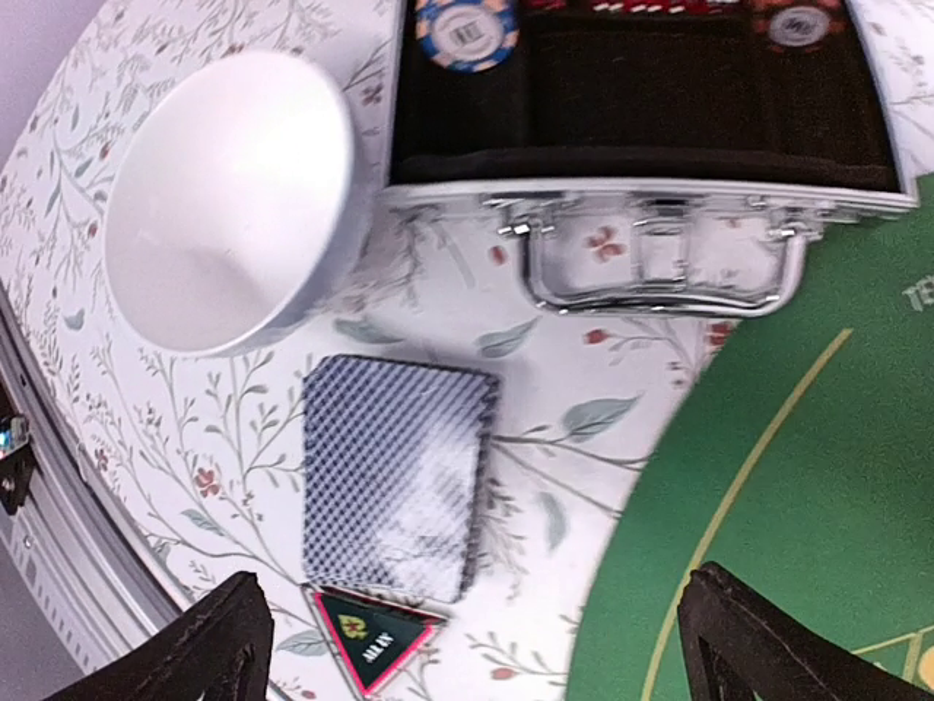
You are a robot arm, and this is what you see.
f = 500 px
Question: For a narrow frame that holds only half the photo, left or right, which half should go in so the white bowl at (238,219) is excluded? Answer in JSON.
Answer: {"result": "right"}

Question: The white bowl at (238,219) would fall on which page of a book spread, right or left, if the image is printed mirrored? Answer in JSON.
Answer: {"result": "right"}

